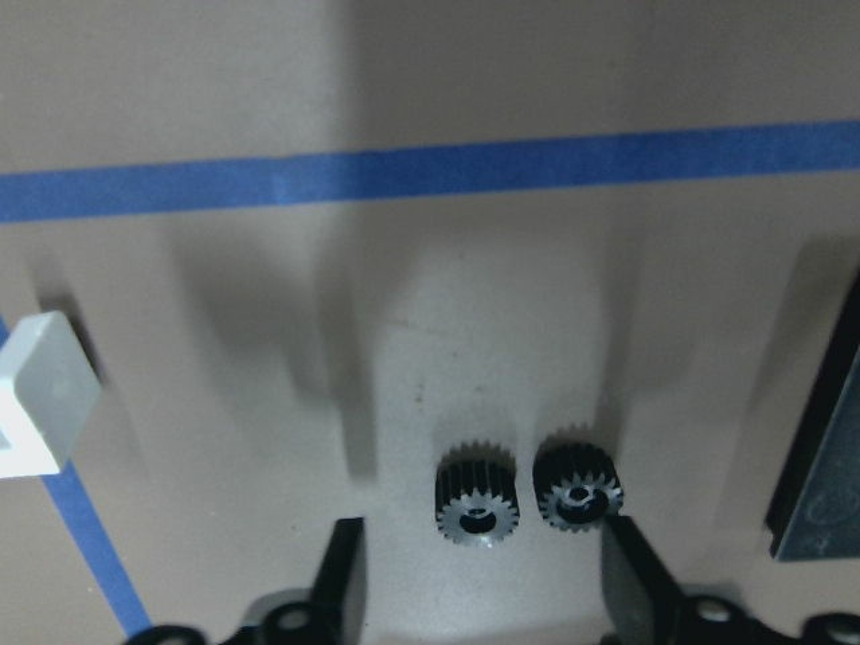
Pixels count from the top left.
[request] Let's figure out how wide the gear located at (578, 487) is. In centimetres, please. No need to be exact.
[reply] I'd estimate 2 cm.
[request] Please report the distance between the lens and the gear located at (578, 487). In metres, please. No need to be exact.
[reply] About 0.16 m.
